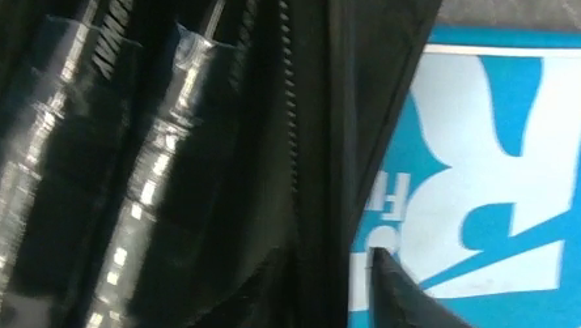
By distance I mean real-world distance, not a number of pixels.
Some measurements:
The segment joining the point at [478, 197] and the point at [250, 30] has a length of 13 centimeters.
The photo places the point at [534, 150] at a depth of 22 centimeters.
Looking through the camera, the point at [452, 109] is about 21 centimeters away.
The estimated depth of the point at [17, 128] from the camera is 12 centimeters.
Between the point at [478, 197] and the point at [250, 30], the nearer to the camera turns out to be the point at [250, 30].
